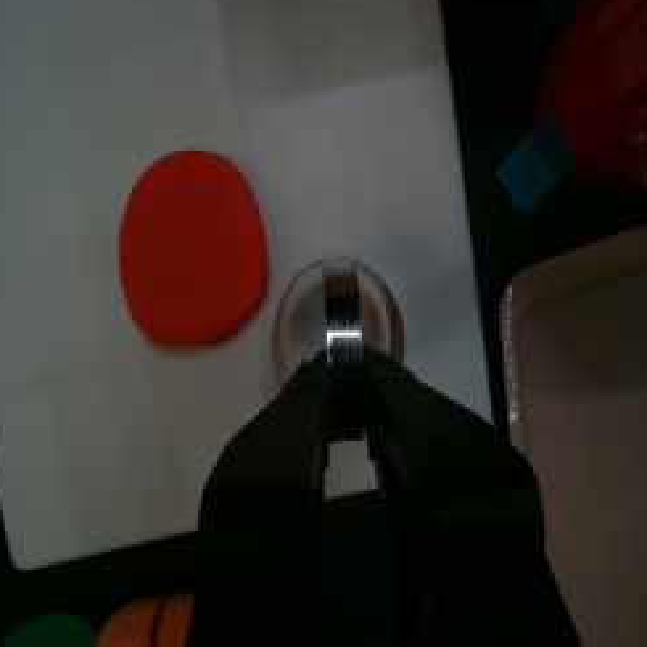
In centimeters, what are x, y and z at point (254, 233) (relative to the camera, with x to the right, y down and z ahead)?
(-3.6, -3.5, 21.7)

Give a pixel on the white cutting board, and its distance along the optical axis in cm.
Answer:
(328, 114), 21.7 cm

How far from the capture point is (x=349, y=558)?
24.6cm

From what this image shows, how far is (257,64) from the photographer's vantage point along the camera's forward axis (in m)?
0.216

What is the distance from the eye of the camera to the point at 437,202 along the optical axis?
21.9 cm

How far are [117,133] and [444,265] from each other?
18.5cm

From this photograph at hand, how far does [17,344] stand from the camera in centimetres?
23.1

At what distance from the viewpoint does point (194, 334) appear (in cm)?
22.2

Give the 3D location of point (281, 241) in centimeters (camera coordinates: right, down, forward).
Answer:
(-2.3, -3.3, 22.2)

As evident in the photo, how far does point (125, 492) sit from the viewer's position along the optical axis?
236 millimetres

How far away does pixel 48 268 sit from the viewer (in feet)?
0.746

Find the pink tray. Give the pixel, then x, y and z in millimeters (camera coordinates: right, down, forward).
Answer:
[590,352], at (154, 13, 238)

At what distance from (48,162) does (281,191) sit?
5.10 inches

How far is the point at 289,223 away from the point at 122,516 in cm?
15.9

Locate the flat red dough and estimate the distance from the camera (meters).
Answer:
[196, 246], 0.218 meters

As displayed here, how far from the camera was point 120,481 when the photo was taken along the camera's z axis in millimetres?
236

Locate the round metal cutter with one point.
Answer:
(341, 310)

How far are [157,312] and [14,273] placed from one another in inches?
3.37
